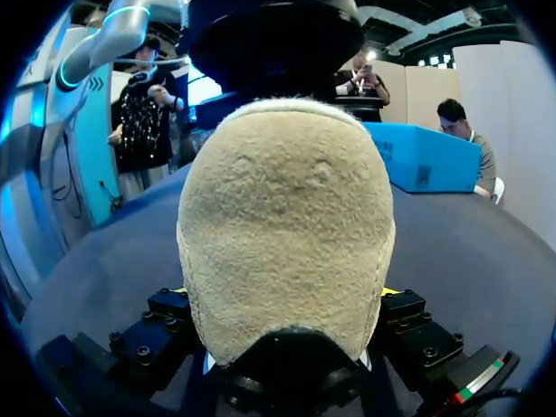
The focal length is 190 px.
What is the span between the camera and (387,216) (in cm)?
5.6

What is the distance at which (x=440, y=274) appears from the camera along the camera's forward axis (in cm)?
12.9

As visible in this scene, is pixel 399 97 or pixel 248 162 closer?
pixel 248 162

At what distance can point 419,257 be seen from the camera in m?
0.159

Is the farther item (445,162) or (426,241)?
(445,162)

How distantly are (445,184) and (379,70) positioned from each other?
7.488 ft

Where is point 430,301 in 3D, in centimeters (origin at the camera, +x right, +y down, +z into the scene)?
(12.5, 7.7, 10.6)

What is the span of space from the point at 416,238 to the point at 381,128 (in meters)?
0.335

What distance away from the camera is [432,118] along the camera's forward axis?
5.010 feet

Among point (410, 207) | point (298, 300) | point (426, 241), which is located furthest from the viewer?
point (410, 207)

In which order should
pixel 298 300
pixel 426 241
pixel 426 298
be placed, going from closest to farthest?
1. pixel 298 300
2. pixel 426 298
3. pixel 426 241

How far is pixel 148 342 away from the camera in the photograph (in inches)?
1.71

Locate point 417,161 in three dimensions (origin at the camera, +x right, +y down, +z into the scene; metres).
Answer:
(0.281, -0.097, 0.301)

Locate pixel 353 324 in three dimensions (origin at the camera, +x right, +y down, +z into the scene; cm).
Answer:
(2.5, 3.9, 5.2)

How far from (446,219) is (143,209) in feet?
1.834

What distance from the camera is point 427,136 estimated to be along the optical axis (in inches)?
10.88

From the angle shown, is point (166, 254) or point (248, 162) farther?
point (166, 254)

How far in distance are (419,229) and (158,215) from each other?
0.413 m

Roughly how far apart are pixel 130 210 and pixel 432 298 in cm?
49.8

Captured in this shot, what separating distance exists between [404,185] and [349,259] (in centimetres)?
38.5

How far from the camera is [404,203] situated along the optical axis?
28.3 cm

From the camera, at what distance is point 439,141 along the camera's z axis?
0.278 m

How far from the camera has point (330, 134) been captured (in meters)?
0.050
